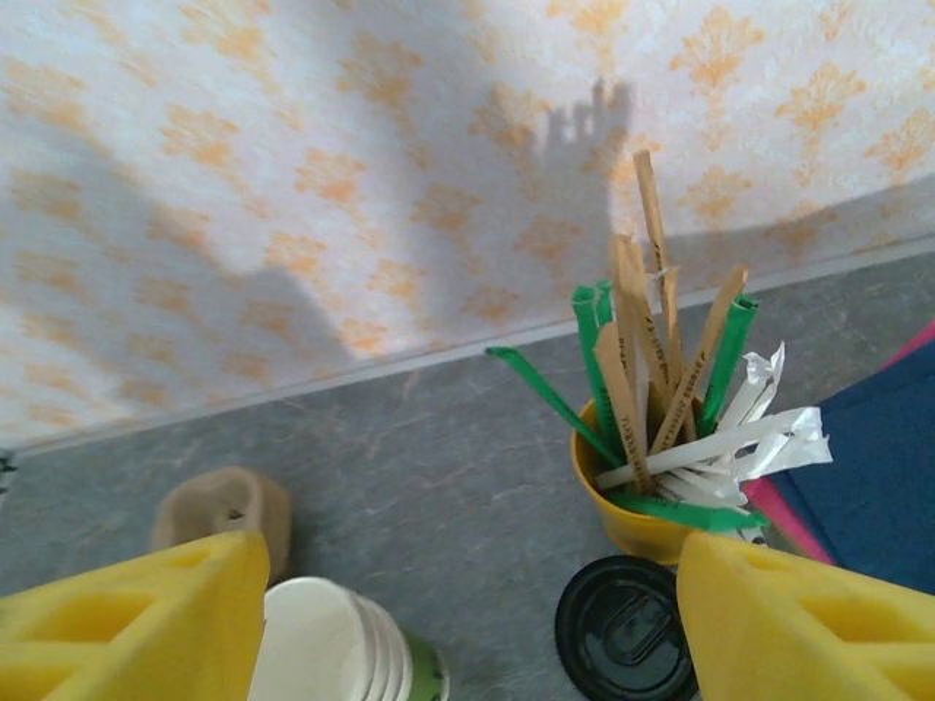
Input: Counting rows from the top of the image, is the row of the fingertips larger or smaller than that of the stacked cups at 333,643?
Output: smaller
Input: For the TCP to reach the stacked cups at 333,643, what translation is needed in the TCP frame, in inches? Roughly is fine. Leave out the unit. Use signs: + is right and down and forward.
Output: (-3, 8, 5)
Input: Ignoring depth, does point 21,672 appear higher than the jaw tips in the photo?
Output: no
